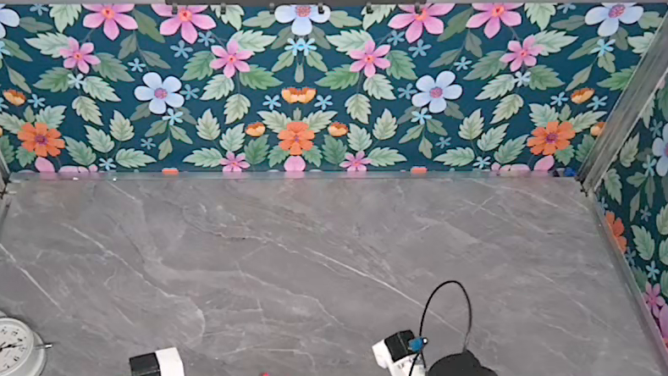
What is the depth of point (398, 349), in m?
0.737
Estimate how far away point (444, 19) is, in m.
1.013
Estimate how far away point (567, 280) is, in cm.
108.4
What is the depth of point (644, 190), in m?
1.109
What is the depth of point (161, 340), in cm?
100.7
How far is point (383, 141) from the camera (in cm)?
121.4
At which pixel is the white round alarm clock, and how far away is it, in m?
(0, 353), 0.945 m
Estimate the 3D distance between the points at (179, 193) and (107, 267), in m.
0.207
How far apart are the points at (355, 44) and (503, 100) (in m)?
0.308
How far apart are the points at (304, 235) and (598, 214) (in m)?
0.600
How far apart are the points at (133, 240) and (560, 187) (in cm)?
83.1
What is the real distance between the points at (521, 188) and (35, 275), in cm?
93.3
